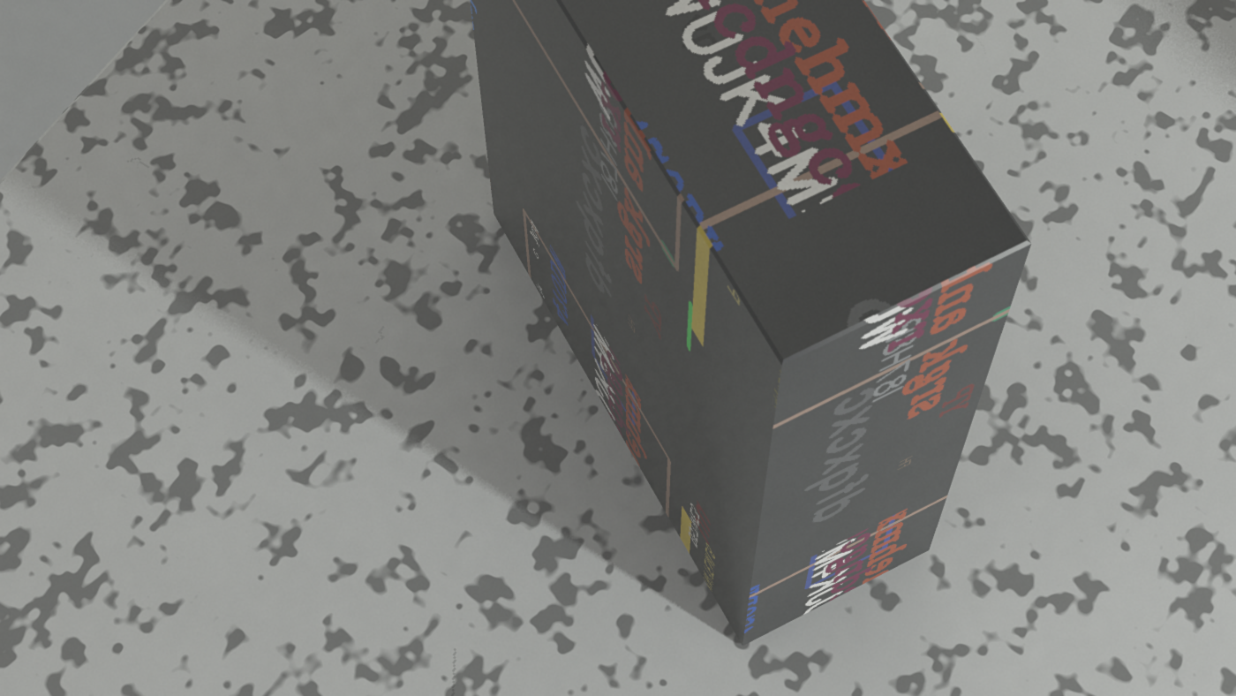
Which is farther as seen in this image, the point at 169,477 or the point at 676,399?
the point at 169,477

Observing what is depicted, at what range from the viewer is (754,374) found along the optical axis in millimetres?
518

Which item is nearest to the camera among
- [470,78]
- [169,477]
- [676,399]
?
[676,399]

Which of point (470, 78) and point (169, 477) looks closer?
point (169, 477)

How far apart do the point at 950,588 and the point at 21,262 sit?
0.306 meters

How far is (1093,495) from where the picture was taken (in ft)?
2.254

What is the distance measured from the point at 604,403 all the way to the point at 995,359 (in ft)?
0.399

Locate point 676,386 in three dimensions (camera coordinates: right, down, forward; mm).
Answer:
(15, 10, 596)

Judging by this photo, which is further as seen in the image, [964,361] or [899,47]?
[899,47]

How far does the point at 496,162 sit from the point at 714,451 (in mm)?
142

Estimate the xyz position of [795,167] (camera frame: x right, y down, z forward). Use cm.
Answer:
(4.0, -4.0, 51.3)

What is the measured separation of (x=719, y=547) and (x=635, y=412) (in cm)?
5.0

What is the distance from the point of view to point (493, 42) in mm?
616

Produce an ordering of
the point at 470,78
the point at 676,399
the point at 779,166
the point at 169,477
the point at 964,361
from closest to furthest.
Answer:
the point at 779,166
the point at 964,361
the point at 676,399
the point at 169,477
the point at 470,78

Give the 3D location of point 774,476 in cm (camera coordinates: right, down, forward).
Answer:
(3.8, 3.1, 55.3)

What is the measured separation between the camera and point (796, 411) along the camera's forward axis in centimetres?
52.2

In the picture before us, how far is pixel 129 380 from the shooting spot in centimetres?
70.5

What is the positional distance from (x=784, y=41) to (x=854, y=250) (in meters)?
0.056

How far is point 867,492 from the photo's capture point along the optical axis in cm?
60.0

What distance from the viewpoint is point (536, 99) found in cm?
59.9

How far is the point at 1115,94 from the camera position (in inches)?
29.43

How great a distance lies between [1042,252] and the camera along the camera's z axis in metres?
0.723

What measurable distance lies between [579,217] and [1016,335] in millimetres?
168
